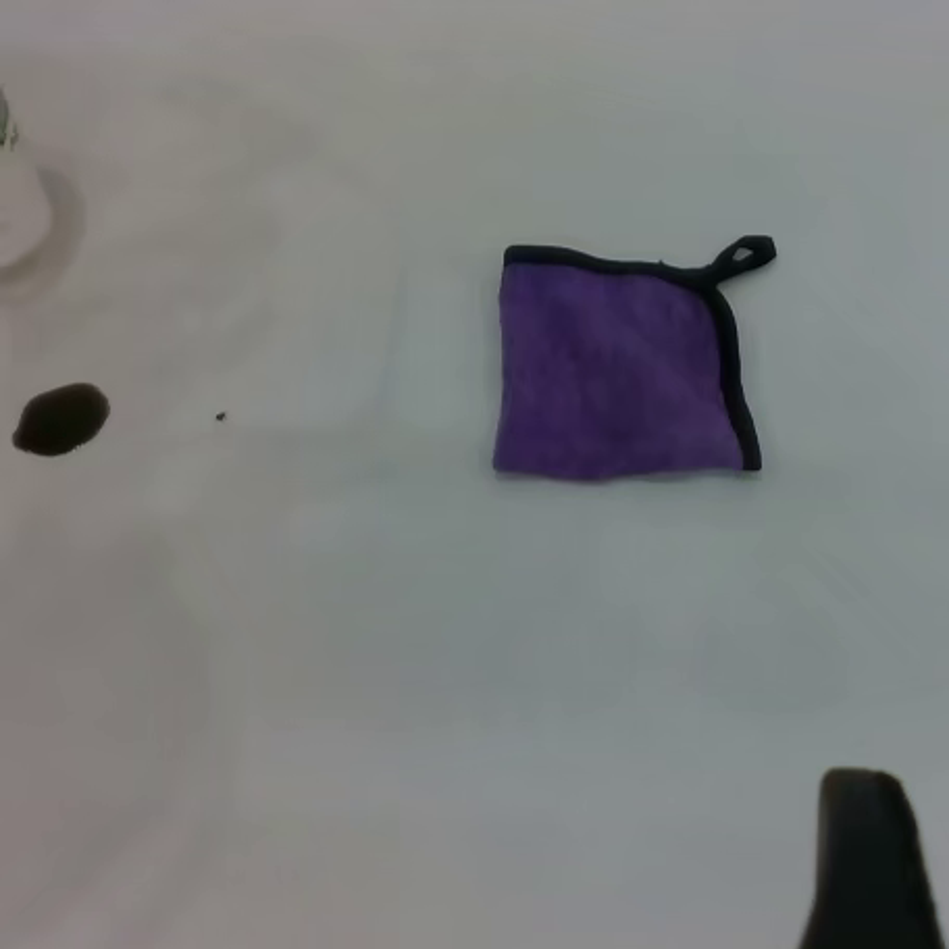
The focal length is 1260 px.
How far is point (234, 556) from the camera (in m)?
0.528
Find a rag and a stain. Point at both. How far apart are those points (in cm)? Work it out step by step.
Rag: pixel (614, 375), depth ≈ 56.6 cm
Stain: pixel (59, 419), depth ≈ 56.2 cm
Offset in the image plane ≈ 24.5 cm
Depth offset = 56.6 − 56.2 = 0.4 cm
Total distance = √(offset in the image plane² + depth offset²) = √(24.5² + 0.4²) = 24.5 cm
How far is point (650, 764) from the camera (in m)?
0.484
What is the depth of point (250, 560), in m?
0.527
